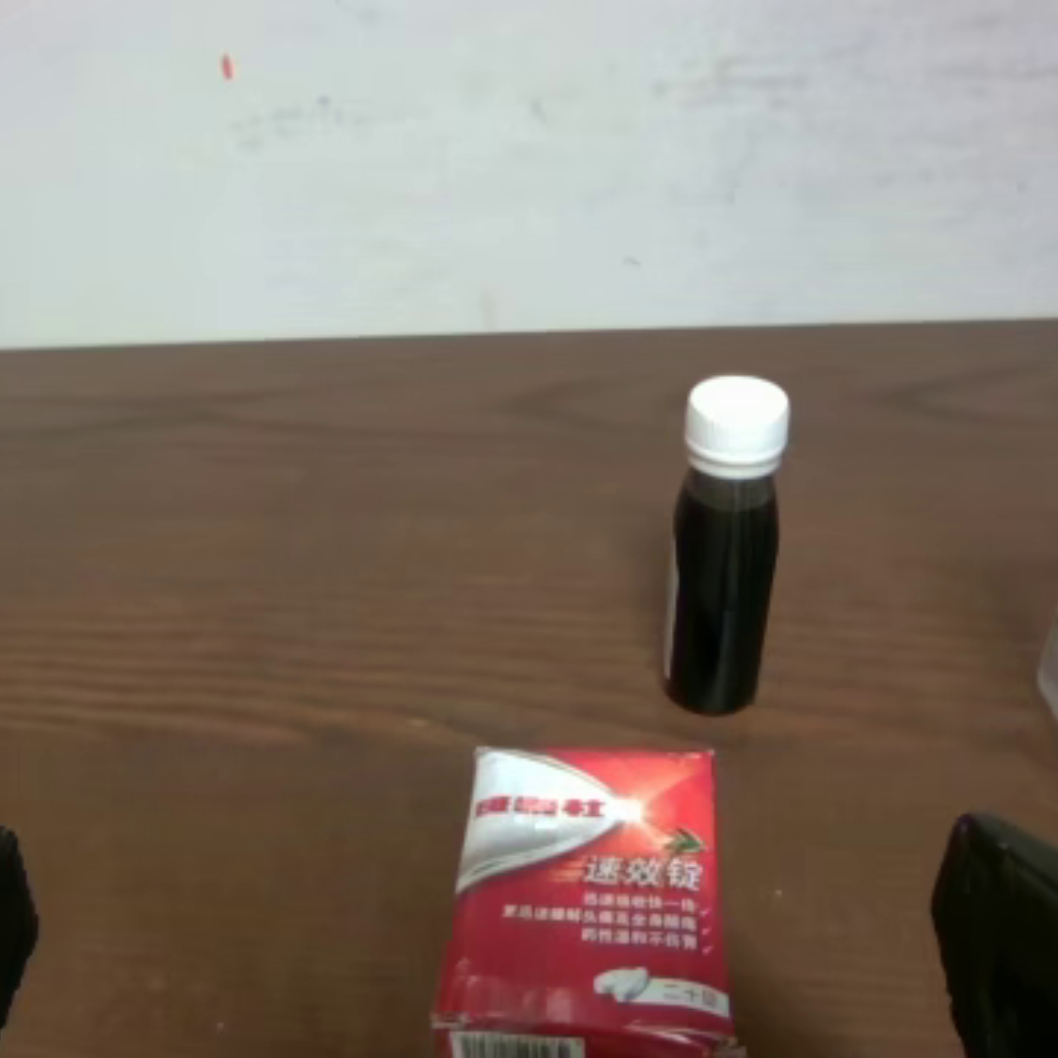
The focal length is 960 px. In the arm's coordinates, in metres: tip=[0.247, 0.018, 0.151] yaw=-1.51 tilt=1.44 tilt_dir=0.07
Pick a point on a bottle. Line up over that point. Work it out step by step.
Bottle: pixel (724, 509)
Going straight down, the gripper lands: below the image
Gap right in the image ≈ 0.077 m
Gap up in the image ≈ 0.184 m
Image right, in the arm's axes = (cos(yaw), sin(yaw)) = (cos(-1.51), sin(-1.51)) = (0.061, -0.998)
Image up, in the arm's axes = (-sin(yaw), cos(yaw)) = (0.998, 0.061)
Move = gap right × image right + gap up × image up = 0.077 × (0.061, -0.998) + 0.184 × (0.998, 0.061) = (0.188, -0.066) m
Target = tip + move = (0.247, 0.018) + (0.188, -0.066) = (0.435, -0.048) m
Length of the move = √(0.188² + (-0.066)²) = 0.199 m
Lined up already (within 0.02 m)? 0.199 ≥ 0.02, so no
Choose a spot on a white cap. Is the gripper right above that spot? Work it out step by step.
White cap: pixel (736, 407)
Going straight down, the gripper lands: below the image
Gap right in the image ≈ 0.079 m
Gap up in the image ≈ 0.189 m
Image right, in the arm's axes = (cos(yaw), sin(yaw)) = (cos(-1.51), sin(-1.51)) = (0.061, -0.998)
Image up, in the arm's axes = (-sin(yaw), cos(yaw)) = (0.998, 0.061)
Move = gap right × image right + gap up × image up = 0.079 × (0.061, -0.998) + 0.189 × (0.998, 0.061) = (0.193, -0.067) m
Target = tip + move = (0.247, 0.018) + (0.193, -0.067) = (0.440, -0.049) m
Length of the move = √(0.193² + (-0.067)²) = 0.204 m
Lined up (within 0.02 m)? 0.204 ≥ 0.02, so no
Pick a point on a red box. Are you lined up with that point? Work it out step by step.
Red box: pixel (586, 956)
Going straight down, the gripper lands: below the image
Gap right in the image ≈ 0.022 m
Gap up in the image ≈ 0.055 m
Image right, in the arm's axes = (cos(yaw), sin(yaw)) = (cos(-1.51), sin(-1.51)) = (0.061, -0.998)
Image up, in the arm's axes = (-sin(yaw), cos(yaw)) = (0.998, 0.061)
Move = gap right × image right + gap up × image up = 0.022 × (0.061, -0.998) + 0.055 × (0.998, 0.061) = (0.056, -0.019) m
Target = tip + move = (0.247, 0.018) + (0.056, -0.019) = (0.303, -0.001) m
Length of the move = √(0.056² + (-0.019)²) = 0.059 m
Lined up (within 0.02 m)? 0.059 ≥ 0.02, so no
